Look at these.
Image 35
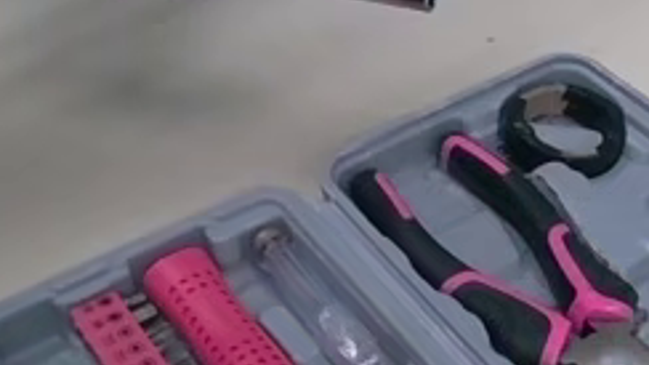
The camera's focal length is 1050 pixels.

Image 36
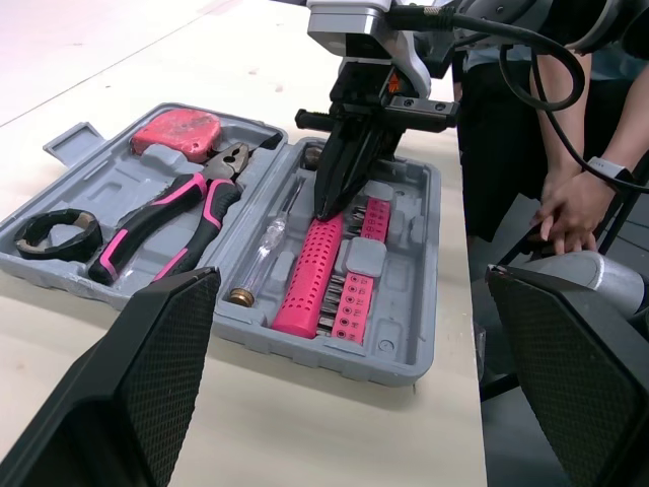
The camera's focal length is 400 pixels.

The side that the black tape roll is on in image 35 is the right.
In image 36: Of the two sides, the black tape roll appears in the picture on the left.
